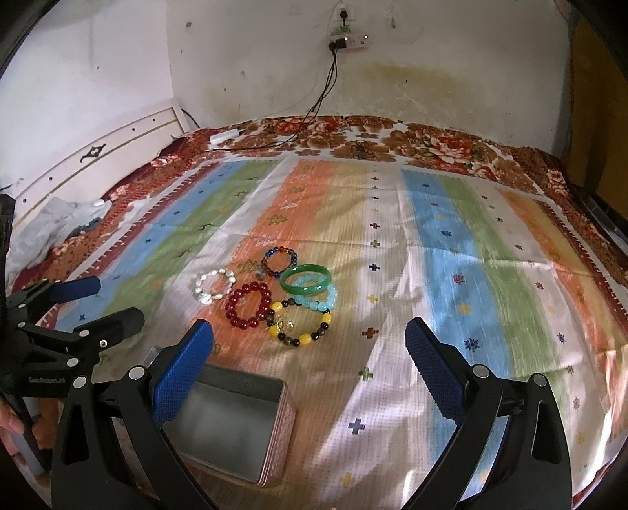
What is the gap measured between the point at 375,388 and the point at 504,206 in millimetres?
624

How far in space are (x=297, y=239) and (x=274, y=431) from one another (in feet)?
1.070

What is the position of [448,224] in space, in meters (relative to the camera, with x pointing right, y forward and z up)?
(0.278, 0.435, 0.068)

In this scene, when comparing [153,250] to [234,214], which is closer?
[153,250]

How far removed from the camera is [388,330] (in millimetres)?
267

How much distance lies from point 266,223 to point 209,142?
775mm

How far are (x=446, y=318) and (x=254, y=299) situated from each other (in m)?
0.262

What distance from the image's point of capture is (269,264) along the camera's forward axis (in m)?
0.378

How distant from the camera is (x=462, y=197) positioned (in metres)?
0.531

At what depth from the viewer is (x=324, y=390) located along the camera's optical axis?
0.217 meters

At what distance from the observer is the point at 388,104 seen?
854 mm

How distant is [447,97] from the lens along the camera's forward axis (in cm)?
74.6

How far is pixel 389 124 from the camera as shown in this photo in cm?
85.6

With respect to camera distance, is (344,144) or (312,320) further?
(344,144)

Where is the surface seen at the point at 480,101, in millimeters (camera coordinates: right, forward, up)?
(736, 698, 683)

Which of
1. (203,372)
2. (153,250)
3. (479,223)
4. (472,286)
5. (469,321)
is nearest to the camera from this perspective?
(203,372)

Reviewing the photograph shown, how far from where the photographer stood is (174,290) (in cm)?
32.8
